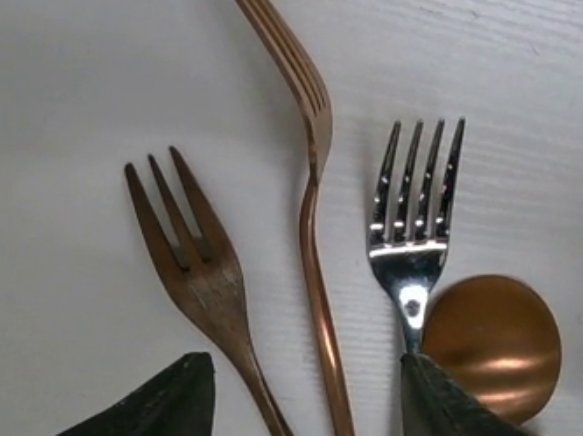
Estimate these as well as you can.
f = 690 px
If this image were a map with north pointing down, which of the silver fork at (407, 240) or the copper fork at (307, 83) would lie further north?
the silver fork
After rotating the image 360 degrees, does the silver fork at (407, 240) appear to the left of the copper fork at (307, 83)?
no
With x counting up from the image's left edge, would assigning the copper fork at (307, 83)'s x to the silver fork at (407, 240) by mistake give an x that is too large or too small?
too small
